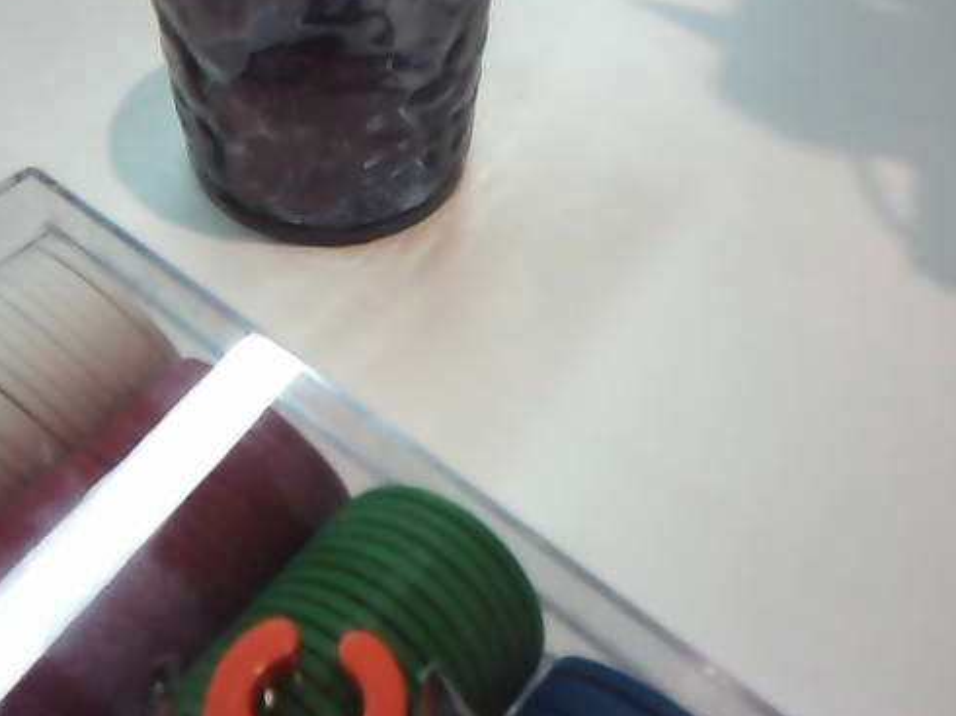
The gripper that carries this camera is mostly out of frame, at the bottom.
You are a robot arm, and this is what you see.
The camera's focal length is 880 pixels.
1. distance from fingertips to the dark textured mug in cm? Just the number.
12.0
